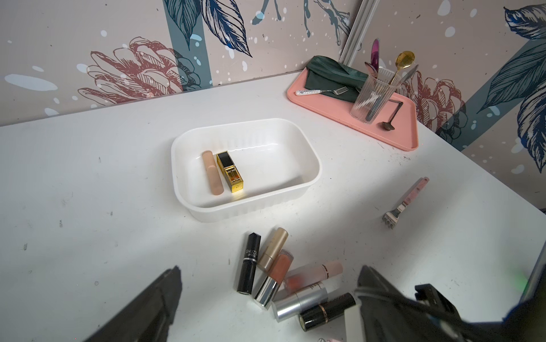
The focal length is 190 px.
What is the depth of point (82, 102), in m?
0.445
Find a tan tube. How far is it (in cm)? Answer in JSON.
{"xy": [215, 182], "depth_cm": 34.2}
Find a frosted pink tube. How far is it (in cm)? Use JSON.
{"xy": [325, 271], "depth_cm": 28.4}
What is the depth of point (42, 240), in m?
0.267
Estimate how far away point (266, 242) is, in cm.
31.2
